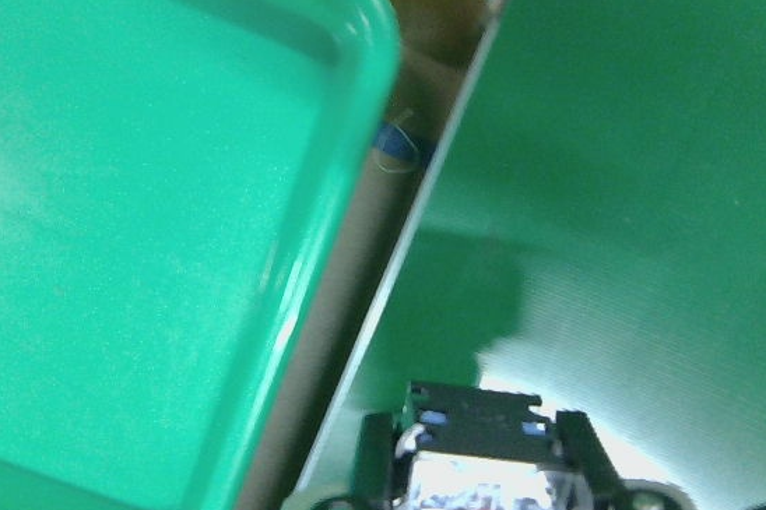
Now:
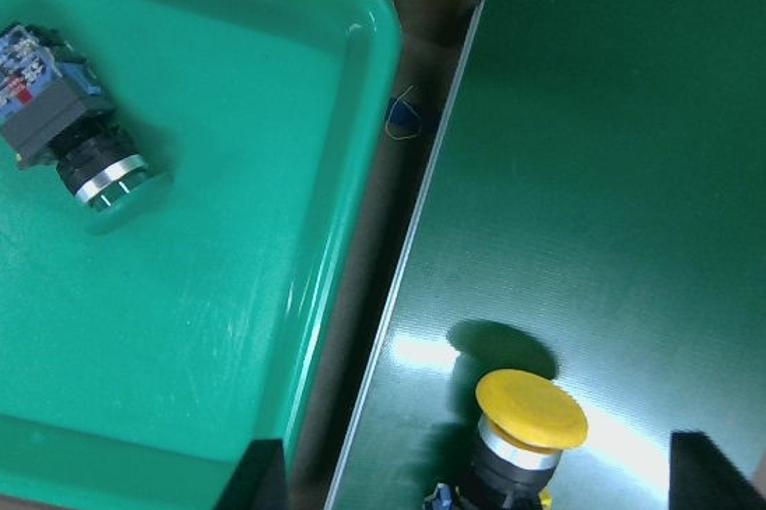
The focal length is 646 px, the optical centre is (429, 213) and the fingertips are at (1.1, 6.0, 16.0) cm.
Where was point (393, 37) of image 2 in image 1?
[390, 47]
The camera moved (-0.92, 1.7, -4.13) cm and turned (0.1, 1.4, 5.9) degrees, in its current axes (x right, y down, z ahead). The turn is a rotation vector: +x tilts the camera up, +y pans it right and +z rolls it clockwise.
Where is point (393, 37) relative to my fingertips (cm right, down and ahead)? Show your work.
Match in image 1: (390, 47)
Lens distortion: small
With the camera's turn undone = (390, 47) rotated by (-0.1, -1.4, -5.9) degrees = (357, 54)
Disparity in x = 357 - 393 = -36 px
Pixels from centre = 357 - 429 = -72 px
Depth = (focal length * move right - pixels from centre * move ahead) / disparity = (646 * (-0.92) - (-72) * (-4.13)) / (-36) = (-594.32 - 297.36) / (-36) = -891.68 / (-36) = 24.8 cm
Right of the camera = (x - centre x) * depth / focal length = (393 - 429) * 24.8 / 646 = -1.4 cm
Down from the camera = (y - centre y) * depth / focal length = (37 - 213) * 24.8 / 646 = -6.8 cm
Offset = (right, down, depth) - fingertips = (-1.4, -6.8, 24.8) - (1.1, 6.0, 16.0) = (-2.5, -12.8, 8.8) cm
If I closed now, would that point be between the fingertips? no
